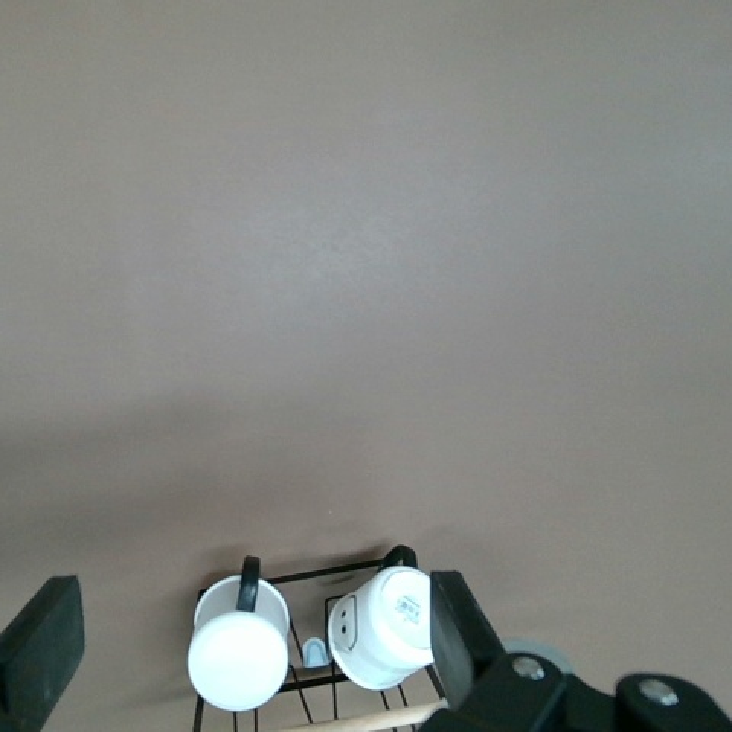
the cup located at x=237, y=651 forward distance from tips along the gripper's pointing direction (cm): 34.2
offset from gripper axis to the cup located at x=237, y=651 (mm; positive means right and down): [-40, 238]
